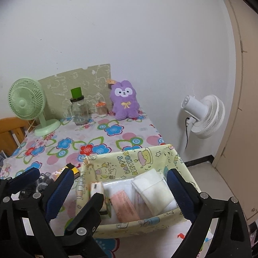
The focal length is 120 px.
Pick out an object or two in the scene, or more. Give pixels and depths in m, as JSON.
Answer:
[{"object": "bin", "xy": [161, 156], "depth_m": 0.269}]

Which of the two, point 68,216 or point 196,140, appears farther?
point 196,140

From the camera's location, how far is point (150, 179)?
0.237 m

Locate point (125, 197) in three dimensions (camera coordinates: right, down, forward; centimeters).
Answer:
(-0.5, 14.3, 22.7)

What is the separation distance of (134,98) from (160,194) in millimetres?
500

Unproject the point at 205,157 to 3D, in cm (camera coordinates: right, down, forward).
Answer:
(87.2, 30.7, 117.4)

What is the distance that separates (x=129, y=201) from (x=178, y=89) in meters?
0.744

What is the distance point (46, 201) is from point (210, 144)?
1.368m

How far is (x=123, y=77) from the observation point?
65.6 cm

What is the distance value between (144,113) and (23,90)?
0.626 meters

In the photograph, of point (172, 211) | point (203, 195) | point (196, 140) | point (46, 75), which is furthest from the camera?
point (196, 140)

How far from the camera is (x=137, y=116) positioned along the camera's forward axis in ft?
2.039

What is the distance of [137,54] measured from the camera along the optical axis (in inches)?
23.70

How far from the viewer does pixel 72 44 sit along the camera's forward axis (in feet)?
1.643

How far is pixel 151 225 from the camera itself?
0.131 meters

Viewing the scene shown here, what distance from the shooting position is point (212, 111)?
56.8cm

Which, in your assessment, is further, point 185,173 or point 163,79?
point 163,79

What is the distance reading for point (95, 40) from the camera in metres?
0.519
